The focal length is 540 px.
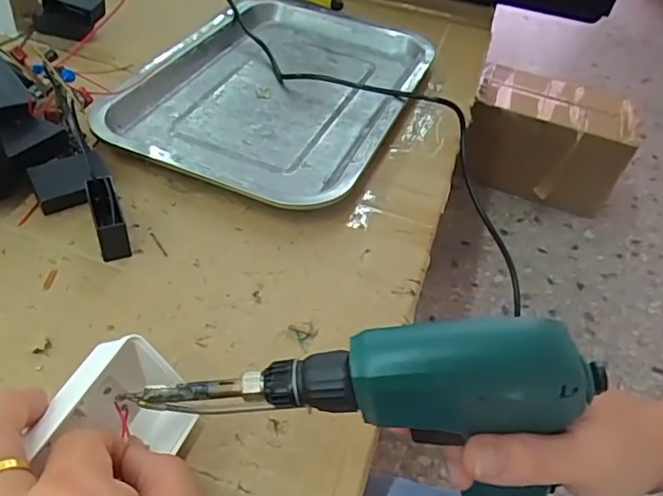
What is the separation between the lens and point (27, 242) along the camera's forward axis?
33.1cm

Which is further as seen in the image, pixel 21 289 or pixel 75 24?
pixel 75 24

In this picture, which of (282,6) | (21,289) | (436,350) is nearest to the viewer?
(436,350)

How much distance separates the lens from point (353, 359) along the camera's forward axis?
0.205 m

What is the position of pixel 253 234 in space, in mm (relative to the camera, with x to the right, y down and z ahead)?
(-52, -9, 361)

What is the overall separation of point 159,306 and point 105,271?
0.148 feet

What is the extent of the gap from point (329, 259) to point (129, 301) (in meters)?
0.128

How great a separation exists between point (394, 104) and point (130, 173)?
0.224 meters

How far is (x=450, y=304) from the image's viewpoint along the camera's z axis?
56.06 inches

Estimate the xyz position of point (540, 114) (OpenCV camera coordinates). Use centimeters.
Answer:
(62.4, -40.0, 168.6)

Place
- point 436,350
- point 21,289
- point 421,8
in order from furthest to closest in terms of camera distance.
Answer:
1. point 421,8
2. point 21,289
3. point 436,350

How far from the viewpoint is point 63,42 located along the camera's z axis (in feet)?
1.677

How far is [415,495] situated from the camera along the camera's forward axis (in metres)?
0.338

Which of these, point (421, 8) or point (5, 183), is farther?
point (421, 8)

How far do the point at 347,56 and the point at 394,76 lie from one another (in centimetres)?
5.4

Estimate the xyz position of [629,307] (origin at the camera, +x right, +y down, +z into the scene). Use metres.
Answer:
(0.806, 0.164, 1.530)

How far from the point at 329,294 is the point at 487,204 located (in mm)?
1520

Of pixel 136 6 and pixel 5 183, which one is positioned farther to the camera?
pixel 136 6

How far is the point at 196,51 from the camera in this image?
499 millimetres

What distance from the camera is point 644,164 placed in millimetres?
2099

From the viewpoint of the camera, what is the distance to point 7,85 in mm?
356

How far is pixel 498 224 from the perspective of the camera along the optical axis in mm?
1706

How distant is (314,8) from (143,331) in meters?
0.441
